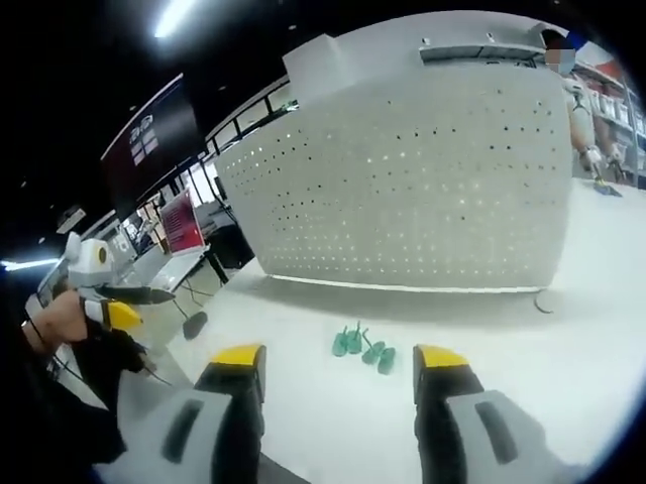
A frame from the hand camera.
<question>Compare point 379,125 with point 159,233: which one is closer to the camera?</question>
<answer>Point 379,125.</answer>
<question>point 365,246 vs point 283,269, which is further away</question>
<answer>Point 283,269.</answer>
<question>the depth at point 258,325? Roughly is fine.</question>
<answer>45 centimetres.</answer>
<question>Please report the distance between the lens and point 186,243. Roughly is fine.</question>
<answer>75 centimetres.</answer>
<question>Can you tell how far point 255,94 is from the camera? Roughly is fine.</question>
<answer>317 centimetres.</answer>
